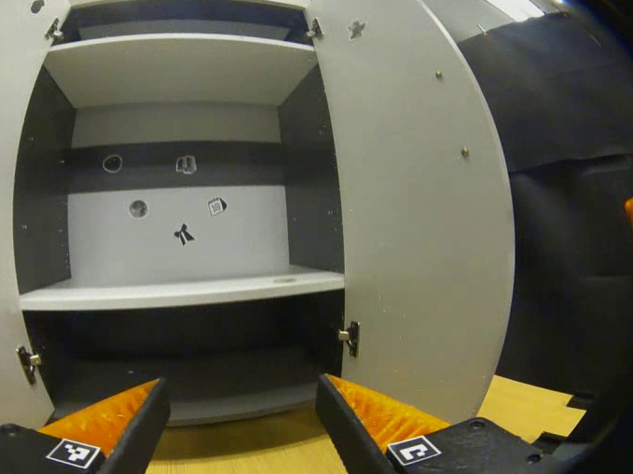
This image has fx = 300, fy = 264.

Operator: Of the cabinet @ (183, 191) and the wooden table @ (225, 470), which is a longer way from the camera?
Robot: the cabinet
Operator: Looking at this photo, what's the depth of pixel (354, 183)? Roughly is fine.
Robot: 41 centimeters
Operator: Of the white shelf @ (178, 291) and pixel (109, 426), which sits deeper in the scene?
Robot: the white shelf @ (178, 291)
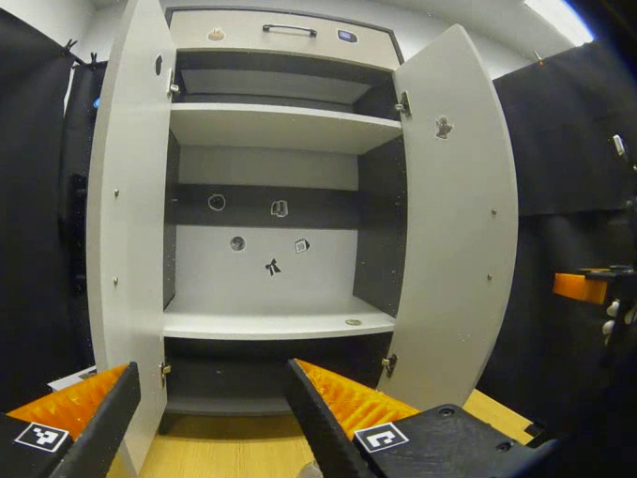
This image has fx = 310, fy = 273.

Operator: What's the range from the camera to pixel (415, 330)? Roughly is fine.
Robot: 53 centimeters
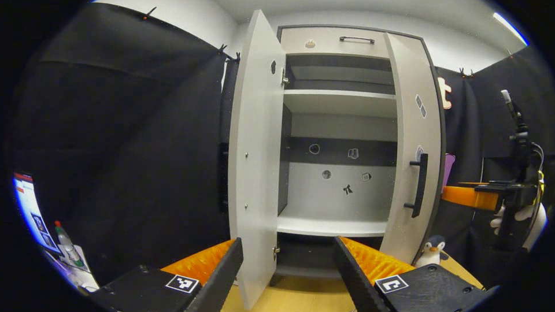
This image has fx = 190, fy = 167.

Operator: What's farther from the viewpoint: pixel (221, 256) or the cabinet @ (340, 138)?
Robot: the cabinet @ (340, 138)
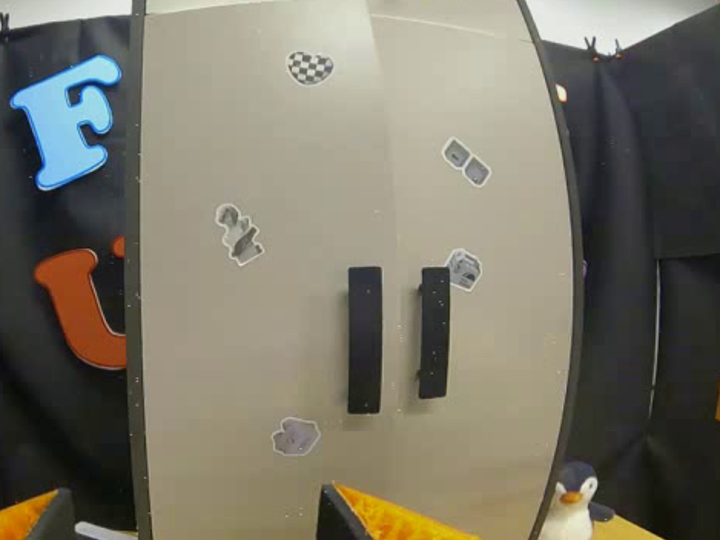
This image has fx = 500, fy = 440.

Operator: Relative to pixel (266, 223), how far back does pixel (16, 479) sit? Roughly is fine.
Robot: 45 centimeters
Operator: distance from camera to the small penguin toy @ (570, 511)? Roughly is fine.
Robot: 70 centimeters
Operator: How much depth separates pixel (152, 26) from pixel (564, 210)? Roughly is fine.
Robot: 11 centimeters
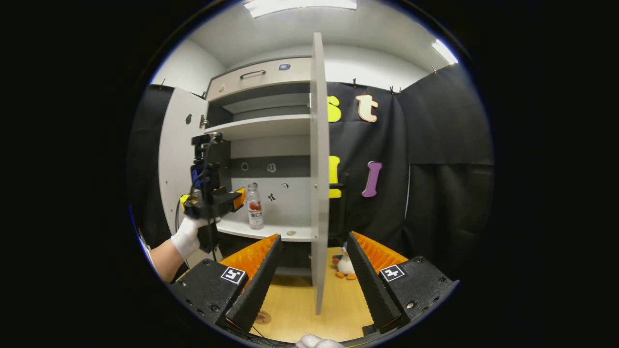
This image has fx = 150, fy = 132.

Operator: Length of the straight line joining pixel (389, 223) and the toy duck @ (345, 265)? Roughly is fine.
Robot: 76 centimeters
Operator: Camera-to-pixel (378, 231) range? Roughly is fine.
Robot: 111 centimeters
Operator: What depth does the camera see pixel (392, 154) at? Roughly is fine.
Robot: 101 centimeters
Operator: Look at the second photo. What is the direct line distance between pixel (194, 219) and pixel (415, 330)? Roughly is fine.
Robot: 57 centimeters
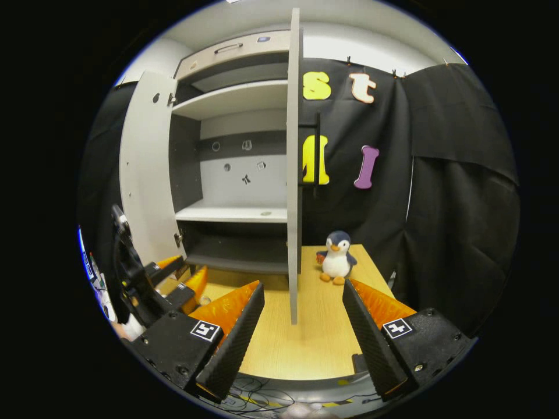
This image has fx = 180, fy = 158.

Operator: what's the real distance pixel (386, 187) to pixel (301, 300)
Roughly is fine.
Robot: 93 centimeters
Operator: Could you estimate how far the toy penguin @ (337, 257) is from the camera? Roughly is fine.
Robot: 60 centimeters
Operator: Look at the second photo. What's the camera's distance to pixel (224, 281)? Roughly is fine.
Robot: 73 centimeters
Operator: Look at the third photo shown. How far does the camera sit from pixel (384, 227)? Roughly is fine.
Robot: 48 centimeters
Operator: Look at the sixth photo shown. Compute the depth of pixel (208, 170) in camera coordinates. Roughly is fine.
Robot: 71 centimeters
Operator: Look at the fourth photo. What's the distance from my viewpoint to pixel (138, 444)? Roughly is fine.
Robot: 44 centimeters
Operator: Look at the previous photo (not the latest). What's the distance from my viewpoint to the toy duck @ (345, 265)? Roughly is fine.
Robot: 55 centimeters
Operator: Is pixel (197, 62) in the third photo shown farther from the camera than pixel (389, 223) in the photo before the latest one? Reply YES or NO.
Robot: NO
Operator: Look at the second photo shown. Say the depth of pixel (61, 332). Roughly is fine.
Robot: 77 centimeters
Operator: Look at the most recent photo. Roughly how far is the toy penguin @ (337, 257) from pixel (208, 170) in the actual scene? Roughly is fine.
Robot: 66 centimeters
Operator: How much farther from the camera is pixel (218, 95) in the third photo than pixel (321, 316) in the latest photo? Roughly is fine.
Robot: 62 centimeters
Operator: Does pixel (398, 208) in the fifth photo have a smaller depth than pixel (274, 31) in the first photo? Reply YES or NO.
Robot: NO
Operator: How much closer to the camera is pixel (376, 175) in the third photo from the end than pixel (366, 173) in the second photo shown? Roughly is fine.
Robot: 30 centimeters
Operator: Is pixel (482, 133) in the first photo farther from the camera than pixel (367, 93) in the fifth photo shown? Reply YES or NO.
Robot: NO
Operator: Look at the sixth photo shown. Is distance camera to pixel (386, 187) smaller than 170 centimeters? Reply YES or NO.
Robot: YES
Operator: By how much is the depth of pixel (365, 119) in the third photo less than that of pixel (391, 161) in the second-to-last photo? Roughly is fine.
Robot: 34 centimeters
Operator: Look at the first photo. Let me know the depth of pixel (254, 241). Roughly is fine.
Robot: 65 centimeters
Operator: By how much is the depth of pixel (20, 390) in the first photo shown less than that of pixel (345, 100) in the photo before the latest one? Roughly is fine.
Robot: 77 centimeters
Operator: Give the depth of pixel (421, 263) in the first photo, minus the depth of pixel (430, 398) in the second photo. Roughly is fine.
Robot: -13 centimeters
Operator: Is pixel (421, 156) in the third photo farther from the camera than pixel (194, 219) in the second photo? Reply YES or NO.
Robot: NO
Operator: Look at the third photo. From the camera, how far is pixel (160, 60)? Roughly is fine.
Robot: 63 centimeters
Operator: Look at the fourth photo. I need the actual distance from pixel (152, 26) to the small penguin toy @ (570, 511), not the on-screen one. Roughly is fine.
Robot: 99 centimeters
